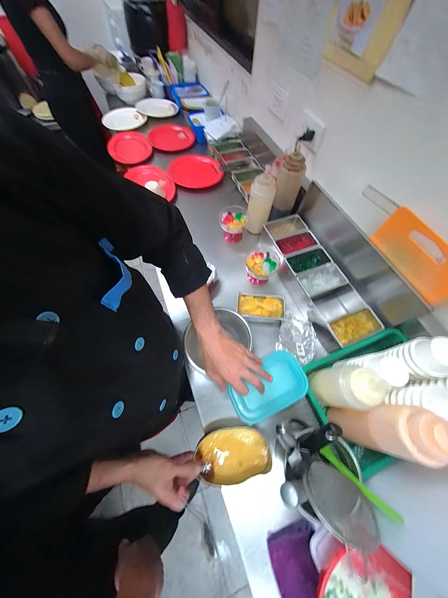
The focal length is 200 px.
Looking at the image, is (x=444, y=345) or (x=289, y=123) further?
(x=289, y=123)

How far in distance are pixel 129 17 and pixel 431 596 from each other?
7.484 feet

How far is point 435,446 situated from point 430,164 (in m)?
0.686

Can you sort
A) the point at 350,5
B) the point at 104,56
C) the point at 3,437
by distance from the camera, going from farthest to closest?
the point at 104,56, the point at 350,5, the point at 3,437

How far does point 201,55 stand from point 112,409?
1620 millimetres

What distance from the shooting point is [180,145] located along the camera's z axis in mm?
1077

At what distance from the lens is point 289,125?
2.302 feet

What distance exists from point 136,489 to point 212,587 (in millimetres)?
550

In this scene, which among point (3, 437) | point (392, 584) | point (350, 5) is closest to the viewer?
point (3, 437)

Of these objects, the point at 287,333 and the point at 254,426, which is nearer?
the point at 254,426

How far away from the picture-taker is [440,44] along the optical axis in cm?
33.2

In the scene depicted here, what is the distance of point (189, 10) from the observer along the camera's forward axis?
1.040 meters

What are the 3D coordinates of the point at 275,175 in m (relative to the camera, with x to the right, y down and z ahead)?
(0.170, -0.409, 0.654)

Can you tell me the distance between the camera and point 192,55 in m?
1.100

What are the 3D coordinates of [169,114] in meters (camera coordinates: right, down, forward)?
(-0.317, -1.078, 1.156)

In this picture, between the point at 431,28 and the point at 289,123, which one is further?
the point at 289,123

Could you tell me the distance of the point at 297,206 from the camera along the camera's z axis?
682 millimetres

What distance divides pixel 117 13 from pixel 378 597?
2.549 m

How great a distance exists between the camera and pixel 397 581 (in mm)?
332

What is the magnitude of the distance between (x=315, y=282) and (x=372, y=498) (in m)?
0.468

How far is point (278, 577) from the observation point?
0.369 m

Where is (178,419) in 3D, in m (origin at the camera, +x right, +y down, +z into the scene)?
(-0.274, 0.723, 1.184)

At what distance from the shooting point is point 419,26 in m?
0.348
